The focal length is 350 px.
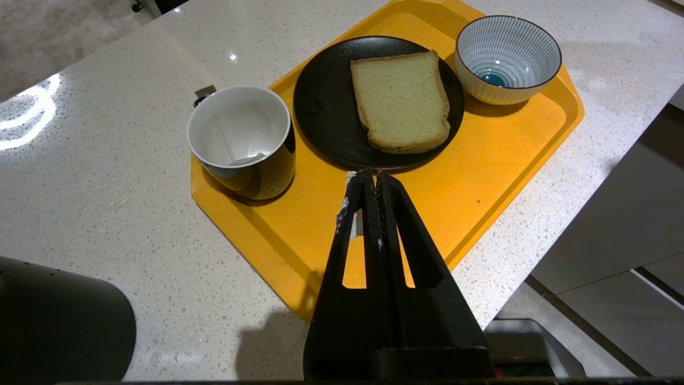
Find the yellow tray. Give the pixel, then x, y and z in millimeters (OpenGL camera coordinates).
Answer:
(480, 160), at (157, 43, -394)

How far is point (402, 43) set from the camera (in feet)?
1.48

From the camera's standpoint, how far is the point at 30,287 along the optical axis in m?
0.23

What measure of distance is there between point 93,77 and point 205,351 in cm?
39.8

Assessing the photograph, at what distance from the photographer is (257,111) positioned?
1.093ft

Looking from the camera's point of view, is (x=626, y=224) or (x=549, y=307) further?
(x=549, y=307)

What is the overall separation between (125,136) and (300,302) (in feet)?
1.00

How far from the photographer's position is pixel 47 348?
0.731 ft

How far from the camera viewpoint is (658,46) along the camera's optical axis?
0.46 m

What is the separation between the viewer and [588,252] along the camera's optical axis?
81.8cm

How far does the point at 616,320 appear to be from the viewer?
35.62 inches

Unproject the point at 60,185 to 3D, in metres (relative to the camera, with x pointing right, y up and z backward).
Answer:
(-0.327, 0.015, -0.394)

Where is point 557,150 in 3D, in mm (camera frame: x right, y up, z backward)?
(249, 55, -400)

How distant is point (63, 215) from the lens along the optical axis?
377 mm

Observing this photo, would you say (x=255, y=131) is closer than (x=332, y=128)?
Yes

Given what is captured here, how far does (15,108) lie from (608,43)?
0.80 metres

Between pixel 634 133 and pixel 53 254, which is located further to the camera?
pixel 634 133

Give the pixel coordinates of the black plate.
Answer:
(326, 106)

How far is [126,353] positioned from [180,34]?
0.42 metres
